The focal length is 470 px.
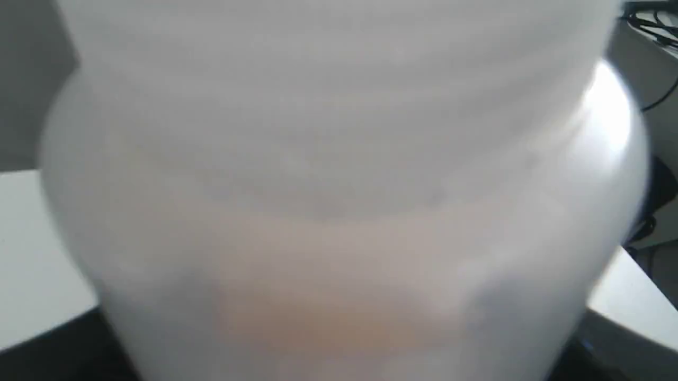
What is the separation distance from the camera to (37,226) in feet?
1.11

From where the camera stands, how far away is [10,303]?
29.7 centimetres

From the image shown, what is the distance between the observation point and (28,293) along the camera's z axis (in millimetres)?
304

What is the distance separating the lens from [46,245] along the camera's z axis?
331mm

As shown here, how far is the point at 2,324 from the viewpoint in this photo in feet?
0.94

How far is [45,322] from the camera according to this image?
29.4cm

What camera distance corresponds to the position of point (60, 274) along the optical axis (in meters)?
0.32
